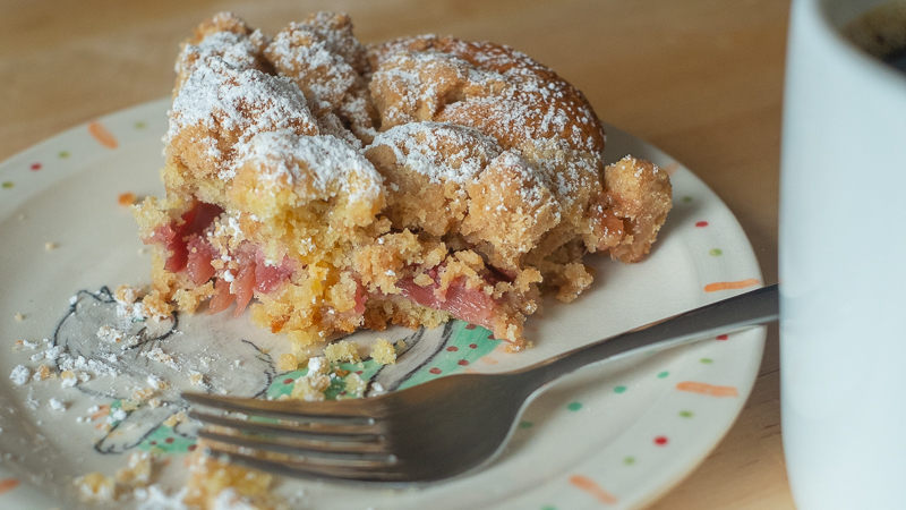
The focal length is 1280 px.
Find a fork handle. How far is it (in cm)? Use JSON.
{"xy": [666, 333], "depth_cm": 27.5}
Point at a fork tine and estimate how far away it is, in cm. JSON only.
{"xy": [291, 408], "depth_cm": 27.0}
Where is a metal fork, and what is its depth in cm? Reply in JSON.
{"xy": [433, 411], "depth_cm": 26.9}
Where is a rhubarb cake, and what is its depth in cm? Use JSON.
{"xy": [384, 185], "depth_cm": 29.8}
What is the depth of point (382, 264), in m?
0.299
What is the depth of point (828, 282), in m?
0.226
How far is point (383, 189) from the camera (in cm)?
29.2
